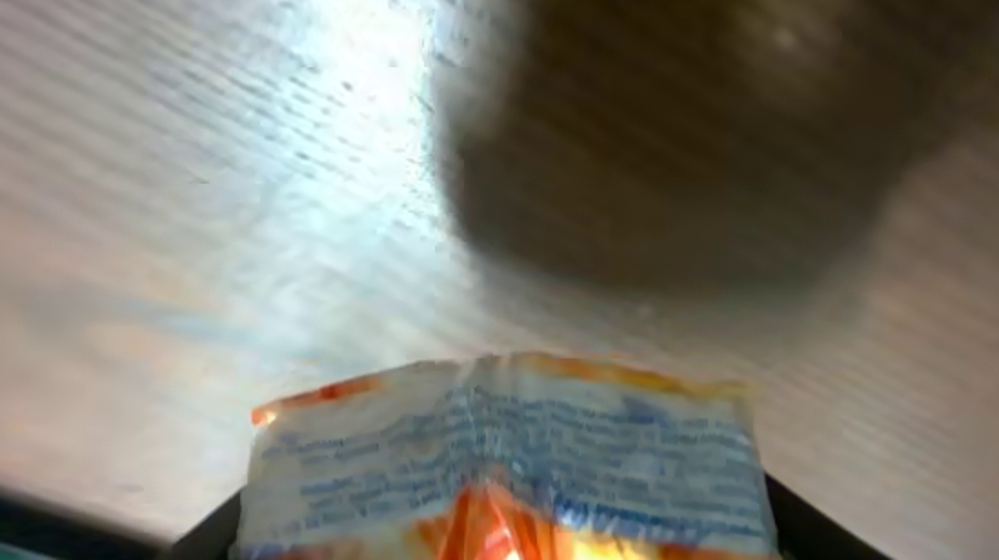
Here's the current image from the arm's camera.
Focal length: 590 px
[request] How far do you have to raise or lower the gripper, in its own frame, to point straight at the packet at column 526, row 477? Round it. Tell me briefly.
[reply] Shift 2cm up to line up.
